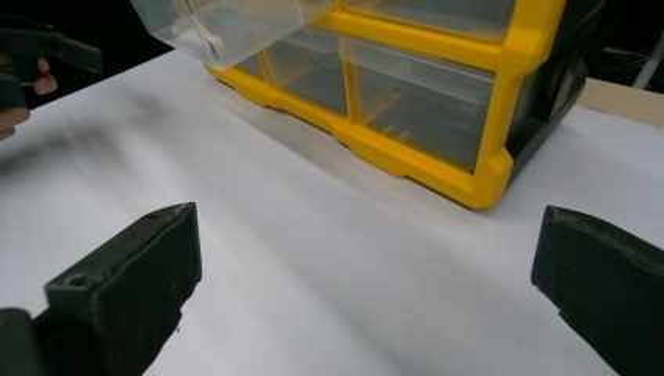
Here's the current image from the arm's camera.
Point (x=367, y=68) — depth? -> About 9.2 in from the camera.
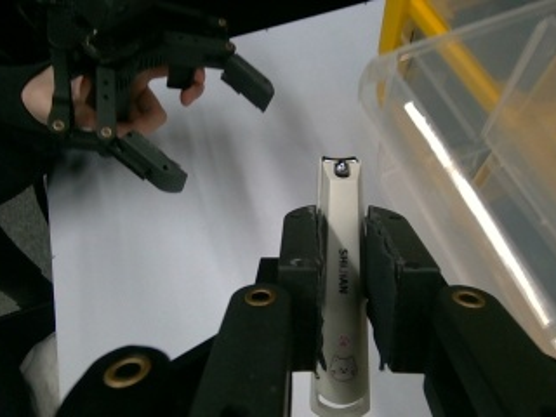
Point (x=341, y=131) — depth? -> About 14.3 in from the camera.
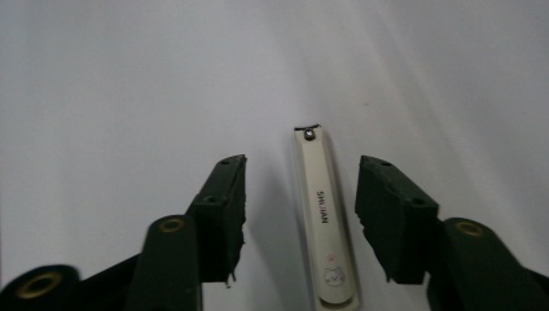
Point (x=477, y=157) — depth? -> About 4.6 in from the camera.
